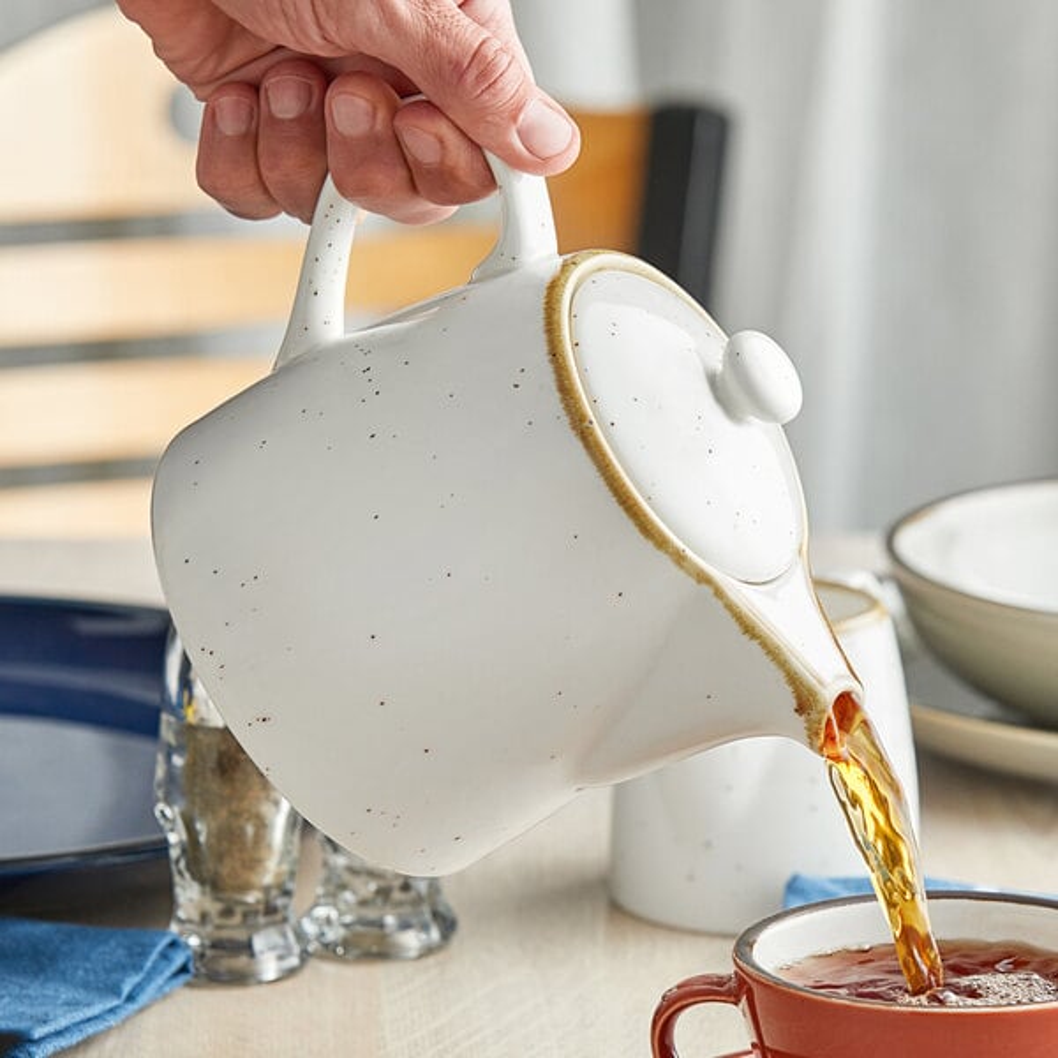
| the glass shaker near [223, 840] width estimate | 3.6 centimetres |
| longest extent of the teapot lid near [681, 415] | 8.2 centimetres |
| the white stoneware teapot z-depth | 67.0 centimetres |
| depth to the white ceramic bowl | 109.9 centimetres |
